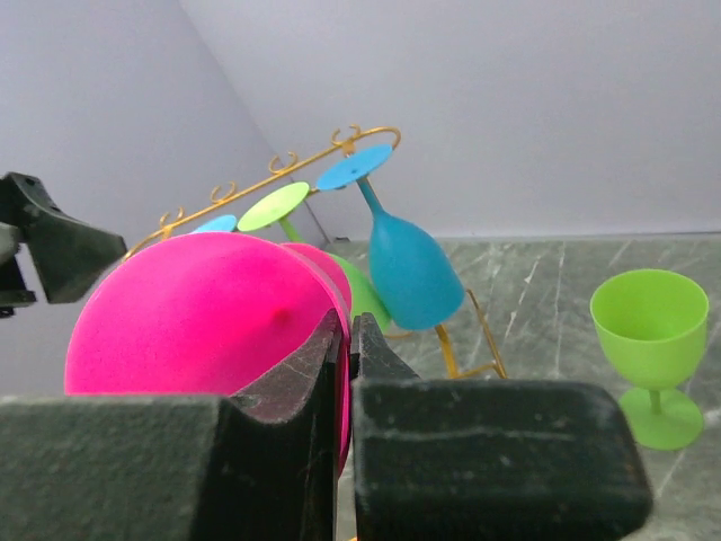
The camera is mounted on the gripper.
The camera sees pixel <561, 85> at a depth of 22.6 inches.
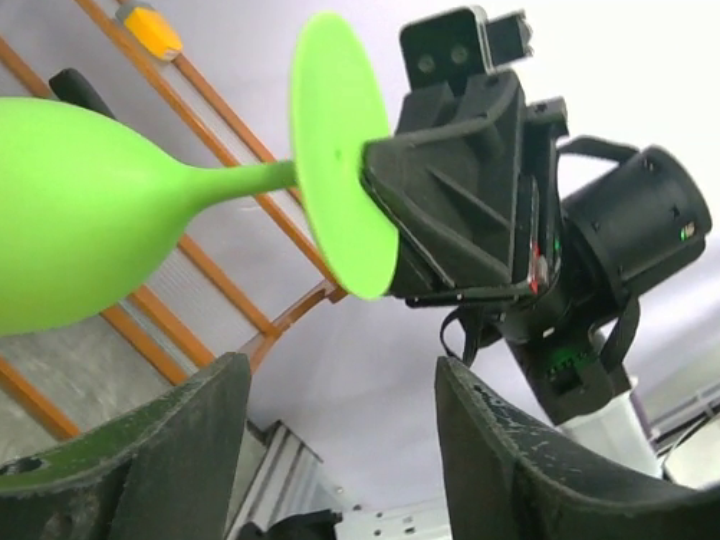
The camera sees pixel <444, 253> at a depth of 7.9 inches.
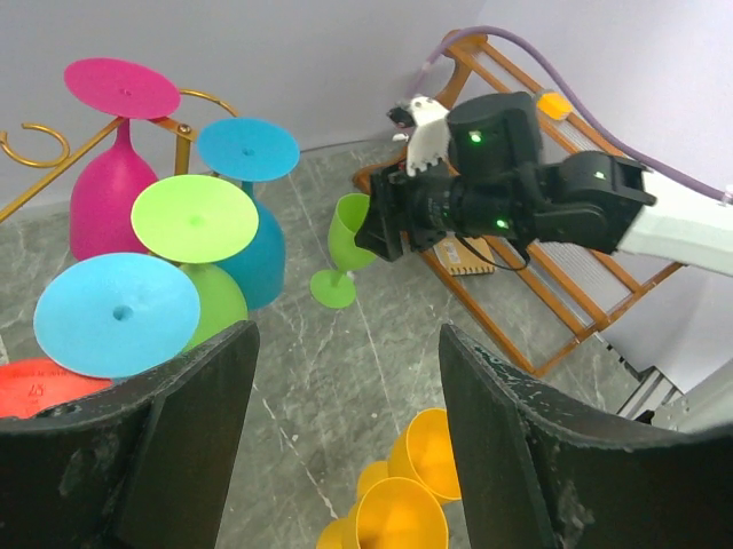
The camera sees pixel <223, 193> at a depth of 11.7 inches.
